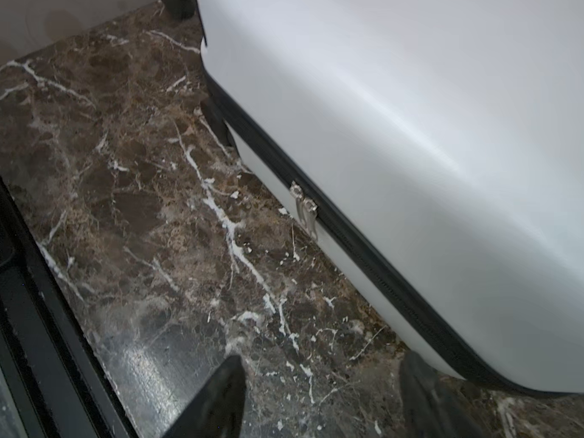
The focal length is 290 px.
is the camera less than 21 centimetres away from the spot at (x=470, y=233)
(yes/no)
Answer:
yes
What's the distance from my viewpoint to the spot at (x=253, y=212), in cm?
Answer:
about 34.6 centimetres
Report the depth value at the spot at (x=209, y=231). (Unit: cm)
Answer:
about 33.9 centimetres
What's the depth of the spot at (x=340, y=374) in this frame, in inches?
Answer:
about 10.5 inches
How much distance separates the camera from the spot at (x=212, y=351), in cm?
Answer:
about 28.3 centimetres
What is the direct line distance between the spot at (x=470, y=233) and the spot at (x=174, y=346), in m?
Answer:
about 0.278 metres
